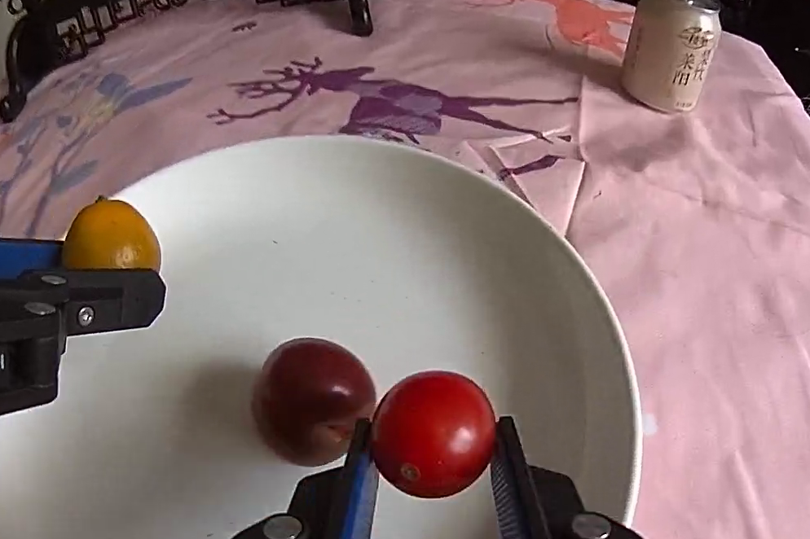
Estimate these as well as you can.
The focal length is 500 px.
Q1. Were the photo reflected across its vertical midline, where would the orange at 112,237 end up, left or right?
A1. Right

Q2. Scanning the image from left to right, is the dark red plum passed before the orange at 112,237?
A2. No

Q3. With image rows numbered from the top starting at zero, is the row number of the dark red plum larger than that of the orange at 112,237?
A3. Yes

